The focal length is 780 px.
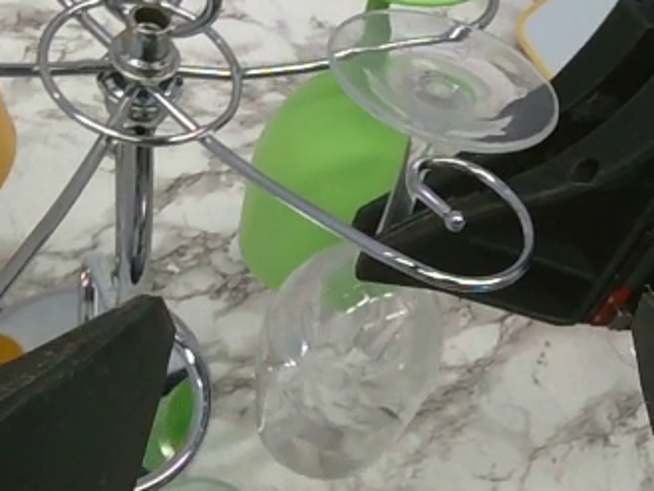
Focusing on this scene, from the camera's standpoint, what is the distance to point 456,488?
54.0 cm

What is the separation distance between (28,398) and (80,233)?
1.545ft

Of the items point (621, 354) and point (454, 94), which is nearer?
point (454, 94)

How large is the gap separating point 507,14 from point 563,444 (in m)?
0.459

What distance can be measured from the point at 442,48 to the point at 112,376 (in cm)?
14.3

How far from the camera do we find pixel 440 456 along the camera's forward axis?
1.799 ft

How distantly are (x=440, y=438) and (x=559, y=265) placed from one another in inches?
12.96

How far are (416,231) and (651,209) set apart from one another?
7.4 cm

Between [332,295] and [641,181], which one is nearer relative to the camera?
[641,181]

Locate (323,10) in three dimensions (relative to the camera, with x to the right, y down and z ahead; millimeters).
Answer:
(-3, -220, 728)

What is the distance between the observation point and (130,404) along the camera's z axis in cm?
13.6

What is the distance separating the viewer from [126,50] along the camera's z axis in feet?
0.750

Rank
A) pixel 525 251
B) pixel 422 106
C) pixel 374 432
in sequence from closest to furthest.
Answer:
1. pixel 422 106
2. pixel 525 251
3. pixel 374 432

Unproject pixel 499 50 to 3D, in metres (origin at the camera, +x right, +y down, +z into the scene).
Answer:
(0.053, -0.060, 0.232)

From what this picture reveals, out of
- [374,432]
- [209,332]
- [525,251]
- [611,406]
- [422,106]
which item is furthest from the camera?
[611,406]

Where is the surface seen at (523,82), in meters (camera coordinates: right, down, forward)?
(0.058, -0.048, 0.224)

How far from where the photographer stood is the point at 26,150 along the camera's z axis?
57.5 cm

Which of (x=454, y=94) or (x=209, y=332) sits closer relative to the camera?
(x=454, y=94)

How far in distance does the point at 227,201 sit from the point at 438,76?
1.296ft

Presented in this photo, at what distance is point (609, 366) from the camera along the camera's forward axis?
62.5 centimetres

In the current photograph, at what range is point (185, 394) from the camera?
19.79 inches

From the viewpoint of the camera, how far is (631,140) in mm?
217

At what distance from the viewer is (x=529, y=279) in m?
0.261
